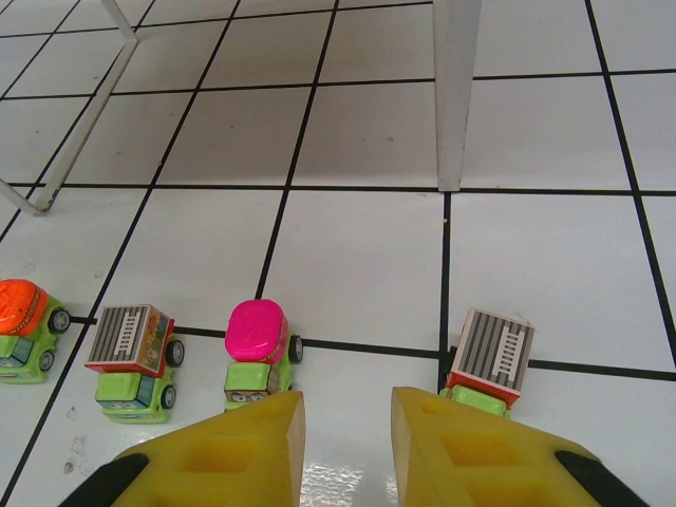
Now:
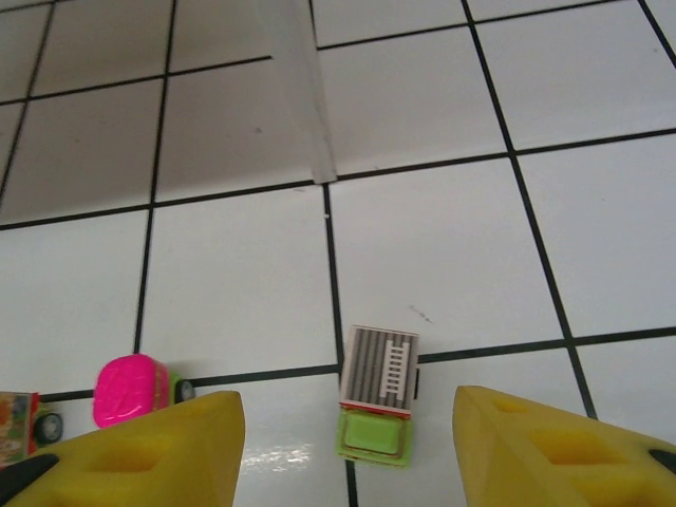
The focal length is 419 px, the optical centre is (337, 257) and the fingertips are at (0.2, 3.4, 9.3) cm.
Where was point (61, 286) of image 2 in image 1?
[200, 241]
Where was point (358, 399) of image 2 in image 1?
[470, 373]
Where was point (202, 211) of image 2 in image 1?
[331, 199]
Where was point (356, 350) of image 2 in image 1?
[473, 329]
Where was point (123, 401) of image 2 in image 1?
[254, 334]
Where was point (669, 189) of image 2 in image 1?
out of view
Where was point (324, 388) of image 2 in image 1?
[425, 369]
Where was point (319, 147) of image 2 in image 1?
[455, 155]
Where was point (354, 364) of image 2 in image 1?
[470, 341]
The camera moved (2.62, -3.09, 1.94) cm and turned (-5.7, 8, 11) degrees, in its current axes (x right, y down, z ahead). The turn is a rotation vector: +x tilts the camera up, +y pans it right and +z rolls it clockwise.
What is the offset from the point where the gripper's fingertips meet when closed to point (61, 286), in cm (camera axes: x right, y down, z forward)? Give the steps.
Match in image 1: (200, 241)
Lens distortion: small
Without the rotation = (200, 241) rotated by (5.7, -8, -11) degrees = (126, 231)
Parallax in x = 126 − 61 = 65 px
Pixels from centre = 126 − 337 = -211 px
Depth = (focal length × move right − pixels from centre × move ahead) / parallax = (419 × 2.62 − (-211) × 1.94) / 65 = (1097.78 − (-409.34)) / 65 = 1507.12 / 65 = 23.2 cm
Right of the camera ≈ -15.5 cm
Down from the camera ≈ 1.6 cm
From the fingertips = (right, down, depth) − fingertips = (-15.5, 1.6, 23.2) − (0.2, 3.4, 9.3) = (-15.7, -1.8, 13.9) cm
Is that point where the fingertips would close? no
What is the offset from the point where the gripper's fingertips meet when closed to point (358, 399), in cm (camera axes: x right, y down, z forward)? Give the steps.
Match in image 1: (470, 373)
Lens distortion: small
Without the rotation = (470, 373) rotated by (5.7, -8, -11) degrees = (421, 306)
Parallax in y = 306 − 399 = -93 px
Pixels from centre = 306 − 257 = 49 px
Depth = (focal length × move down − pixels from centre × move ahead) / parallax = (419 × (-3.09) − 49 × 1.94) / (-93) = (-1294.71 − 95.06) / (-93) = -1389.77 / (-93) = 14.9 cm
Right of the camera = (x − centre x) × depth / focal length = (358 − 337) × 14.9 / 419 = 0.7 cm
Down from the camera = (y − centre y) × depth / focal length = (399 − 257) × 14.9 / 419 = 5.0 cm
From the fingertips = (right, down, depth) − fingertips = (0.7, 5.0, 14.9) − (0.2, 3.4, 9.3) = (0.5, 1.6, 5.6) cm
Is that point where the fingertips would close? no
